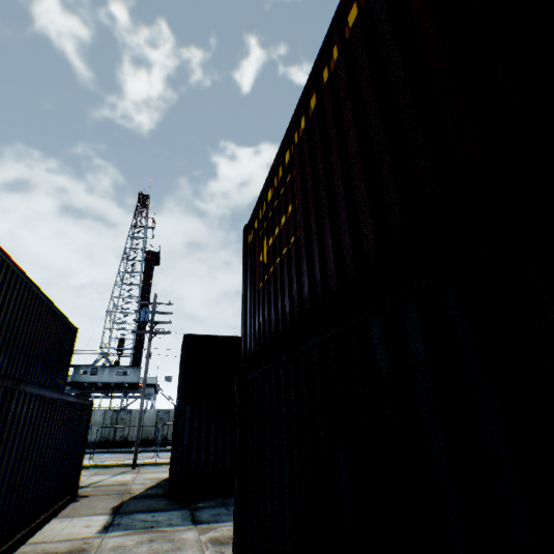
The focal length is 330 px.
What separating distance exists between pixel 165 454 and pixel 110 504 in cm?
1975

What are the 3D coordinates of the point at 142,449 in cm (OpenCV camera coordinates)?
(-1202, 1540, 2925)

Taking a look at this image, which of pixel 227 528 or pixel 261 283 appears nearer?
pixel 261 283

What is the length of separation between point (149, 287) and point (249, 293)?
145ft

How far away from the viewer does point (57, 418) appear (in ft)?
26.7

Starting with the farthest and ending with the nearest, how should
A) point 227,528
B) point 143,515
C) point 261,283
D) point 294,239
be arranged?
point 143,515, point 227,528, point 261,283, point 294,239

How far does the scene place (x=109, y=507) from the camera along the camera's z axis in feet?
31.3

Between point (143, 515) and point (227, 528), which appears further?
point (143, 515)

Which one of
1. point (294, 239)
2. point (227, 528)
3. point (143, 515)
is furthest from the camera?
point (143, 515)

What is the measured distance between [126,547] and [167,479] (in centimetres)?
839

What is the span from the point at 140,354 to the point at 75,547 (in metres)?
39.2

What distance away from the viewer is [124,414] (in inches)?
1275

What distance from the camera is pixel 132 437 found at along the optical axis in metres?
31.9

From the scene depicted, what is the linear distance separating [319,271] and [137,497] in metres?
11.7

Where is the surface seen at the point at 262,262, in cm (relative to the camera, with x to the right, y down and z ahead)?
(-24, -24, 538)

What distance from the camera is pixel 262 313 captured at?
16.6ft

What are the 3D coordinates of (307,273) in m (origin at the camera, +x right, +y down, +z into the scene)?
(0.31, -0.03, 3.47)

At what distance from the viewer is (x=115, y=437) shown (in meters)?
31.5

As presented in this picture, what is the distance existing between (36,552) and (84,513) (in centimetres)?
305

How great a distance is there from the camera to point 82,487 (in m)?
12.6

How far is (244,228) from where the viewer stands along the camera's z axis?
6.86m

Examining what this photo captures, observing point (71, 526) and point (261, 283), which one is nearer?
point (261, 283)

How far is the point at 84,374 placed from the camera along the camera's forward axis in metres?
35.3
